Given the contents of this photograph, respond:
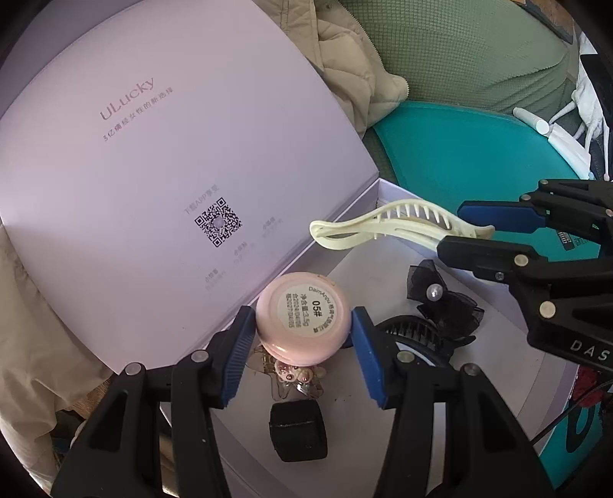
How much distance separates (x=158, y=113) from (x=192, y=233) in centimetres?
6.8

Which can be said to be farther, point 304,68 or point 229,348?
point 304,68

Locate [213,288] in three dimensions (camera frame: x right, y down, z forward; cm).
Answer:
(-4.8, 2.2, 11.8)

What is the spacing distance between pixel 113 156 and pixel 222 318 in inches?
4.18

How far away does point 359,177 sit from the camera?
15.5cm

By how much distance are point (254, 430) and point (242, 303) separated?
10.4 centimetres

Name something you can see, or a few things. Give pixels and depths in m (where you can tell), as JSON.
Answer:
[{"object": "teal mat", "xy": [459, 153], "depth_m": 0.253}, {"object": "round pink compact", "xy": [302, 318], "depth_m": 0.109}, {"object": "open white box", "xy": [509, 387]}, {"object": "beige padded jacket", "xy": [352, 65], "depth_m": 0.212}, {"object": "clear star-shaped trinket", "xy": [291, 379]}, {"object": "small black cube", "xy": [299, 429], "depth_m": 0.101}]

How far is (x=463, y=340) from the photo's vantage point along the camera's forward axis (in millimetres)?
127

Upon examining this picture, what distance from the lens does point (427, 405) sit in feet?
0.167

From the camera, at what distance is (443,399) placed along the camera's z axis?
60 millimetres

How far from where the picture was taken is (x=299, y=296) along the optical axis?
11.5 cm

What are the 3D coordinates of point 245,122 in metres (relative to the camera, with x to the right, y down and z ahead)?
(-0.032, -0.068, 0.113)

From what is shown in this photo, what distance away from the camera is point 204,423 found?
46 millimetres

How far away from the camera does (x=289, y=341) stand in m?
0.102

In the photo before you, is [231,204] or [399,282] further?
[399,282]

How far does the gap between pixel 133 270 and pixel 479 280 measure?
23.0 centimetres

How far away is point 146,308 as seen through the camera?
10.1 centimetres

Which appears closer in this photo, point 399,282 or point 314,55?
point 399,282
